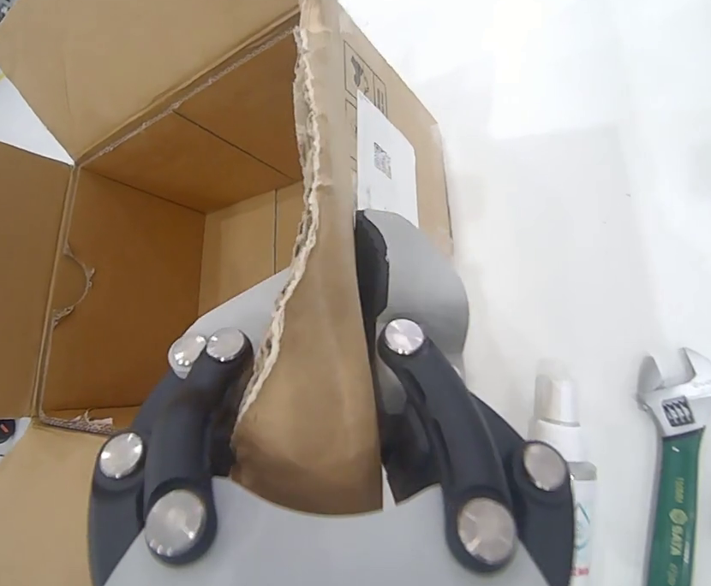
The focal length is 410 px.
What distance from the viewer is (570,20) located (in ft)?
1.06

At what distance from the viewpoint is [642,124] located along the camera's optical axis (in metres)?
0.28

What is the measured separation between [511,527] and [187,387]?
6.2 centimetres

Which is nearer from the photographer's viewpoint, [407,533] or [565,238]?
[407,533]

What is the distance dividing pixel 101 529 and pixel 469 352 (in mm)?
276

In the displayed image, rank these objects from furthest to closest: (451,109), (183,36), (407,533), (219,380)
1. (451,109)
2. (183,36)
3. (219,380)
4. (407,533)

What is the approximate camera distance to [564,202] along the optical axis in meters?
0.30

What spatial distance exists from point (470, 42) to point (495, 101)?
0.08m

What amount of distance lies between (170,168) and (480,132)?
0.28 metres

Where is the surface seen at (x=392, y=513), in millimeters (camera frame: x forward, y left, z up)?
(65, -5, -33)

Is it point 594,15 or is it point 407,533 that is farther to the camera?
point 594,15

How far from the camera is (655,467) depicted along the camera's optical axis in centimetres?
24.4

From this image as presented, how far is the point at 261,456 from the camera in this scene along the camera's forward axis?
8.5cm

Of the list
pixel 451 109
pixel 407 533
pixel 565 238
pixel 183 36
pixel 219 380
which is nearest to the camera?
pixel 407 533

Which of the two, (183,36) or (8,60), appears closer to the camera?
(183,36)

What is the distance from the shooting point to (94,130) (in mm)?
315

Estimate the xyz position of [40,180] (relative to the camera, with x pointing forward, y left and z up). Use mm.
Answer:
(358, 299, 104)

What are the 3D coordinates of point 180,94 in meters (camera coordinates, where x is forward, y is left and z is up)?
(0.266, 0.124, 0.138)

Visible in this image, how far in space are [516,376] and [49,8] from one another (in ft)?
1.37

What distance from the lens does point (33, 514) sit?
25.2 cm

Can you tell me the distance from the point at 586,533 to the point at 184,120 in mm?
389

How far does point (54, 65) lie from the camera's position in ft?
0.92

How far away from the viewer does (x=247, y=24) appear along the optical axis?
0.719ft
